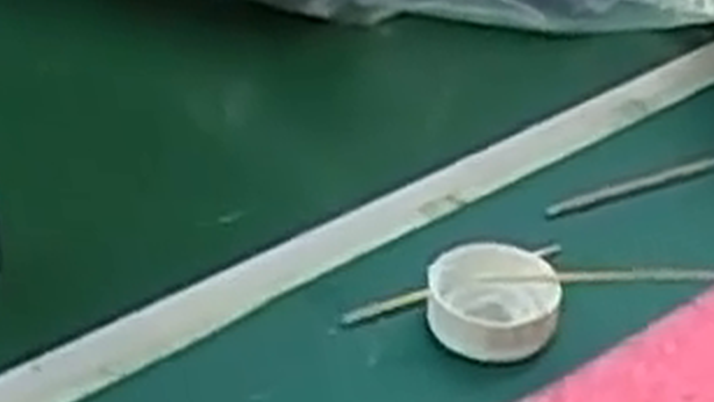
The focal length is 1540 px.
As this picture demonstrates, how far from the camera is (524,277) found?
14.47 inches

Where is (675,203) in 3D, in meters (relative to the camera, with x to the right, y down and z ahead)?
(0.087, 0.001, 0.418)

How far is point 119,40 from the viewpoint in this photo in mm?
553

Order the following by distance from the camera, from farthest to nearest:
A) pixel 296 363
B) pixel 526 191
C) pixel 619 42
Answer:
1. pixel 619 42
2. pixel 526 191
3. pixel 296 363

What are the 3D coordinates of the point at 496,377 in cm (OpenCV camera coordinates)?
(3.2, 4.0, 35.6)

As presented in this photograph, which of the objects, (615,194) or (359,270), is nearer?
(359,270)

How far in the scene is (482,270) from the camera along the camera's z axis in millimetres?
370

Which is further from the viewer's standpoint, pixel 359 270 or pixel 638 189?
pixel 638 189

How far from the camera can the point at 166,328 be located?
1.198ft

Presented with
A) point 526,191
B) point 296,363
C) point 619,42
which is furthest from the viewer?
point 619,42

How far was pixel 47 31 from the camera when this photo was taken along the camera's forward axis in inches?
22.29

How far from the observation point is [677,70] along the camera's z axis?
18.84 inches

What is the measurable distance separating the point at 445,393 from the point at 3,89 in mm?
287

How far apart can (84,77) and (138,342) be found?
8.66 inches

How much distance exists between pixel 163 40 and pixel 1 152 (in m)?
0.09

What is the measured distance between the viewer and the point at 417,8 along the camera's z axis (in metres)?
0.52

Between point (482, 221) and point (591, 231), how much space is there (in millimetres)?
33

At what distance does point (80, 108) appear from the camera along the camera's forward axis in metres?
0.57

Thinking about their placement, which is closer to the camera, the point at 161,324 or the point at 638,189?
the point at 161,324

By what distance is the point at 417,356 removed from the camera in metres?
0.36

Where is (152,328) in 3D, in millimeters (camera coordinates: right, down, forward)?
(-48, 30, 365)

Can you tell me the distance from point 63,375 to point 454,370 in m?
0.09

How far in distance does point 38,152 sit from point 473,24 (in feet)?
0.57
